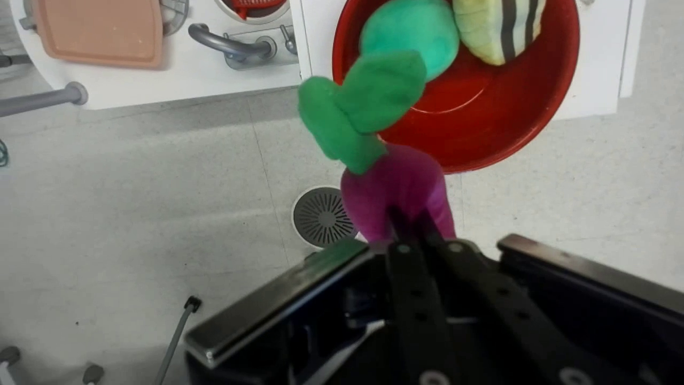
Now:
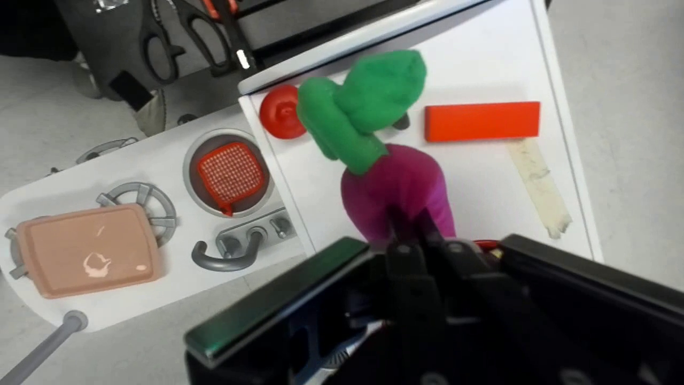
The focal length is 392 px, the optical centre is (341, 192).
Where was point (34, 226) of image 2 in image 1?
out of view
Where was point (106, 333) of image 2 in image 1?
[118, 152]
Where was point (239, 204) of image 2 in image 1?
[254, 12]
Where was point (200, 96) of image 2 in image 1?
out of view
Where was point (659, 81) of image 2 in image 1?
out of view
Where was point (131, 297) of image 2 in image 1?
[131, 82]
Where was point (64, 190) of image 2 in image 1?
out of view
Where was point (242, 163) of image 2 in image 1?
out of view
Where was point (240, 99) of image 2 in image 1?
out of view
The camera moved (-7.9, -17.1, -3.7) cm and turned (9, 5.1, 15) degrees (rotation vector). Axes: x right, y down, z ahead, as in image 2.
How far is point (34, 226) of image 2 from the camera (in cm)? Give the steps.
Same point in image 1: out of view, so can't triangulate
Depth by eye ≈ 66.7 cm
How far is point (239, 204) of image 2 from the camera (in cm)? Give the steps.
Same point in image 1: (254, 12)
Lens distortion: small
Without the rotation = (254, 12) rotated by (-9, -5.1, -15) degrees = (187, 109)
Shift in y = 109 − 204 = -95 px
Pixels from centre = 109 − 192 = -83 px
Depth = (focal length × move down − pixels from centre × move ahead) ÷ shift = (392 × (-17.1) − (-83) × (-3.7)) ÷ (-95) = (-6703.2 − 307.1) ÷ (-95) = -7010.3 ÷ (-95) = 73.8 cm
